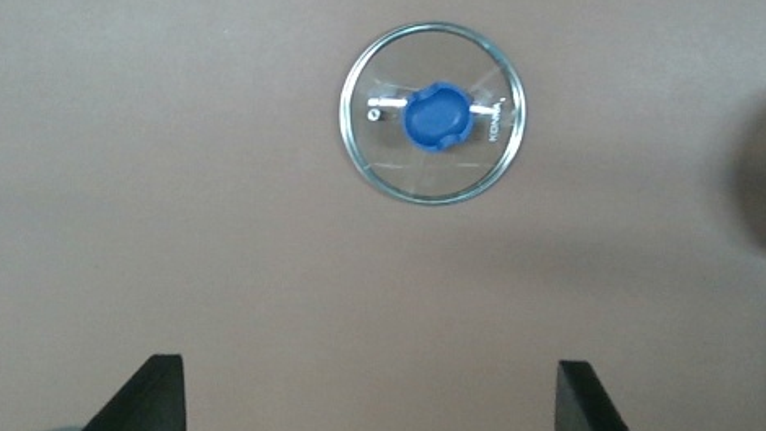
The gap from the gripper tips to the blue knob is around 39.4 cm.
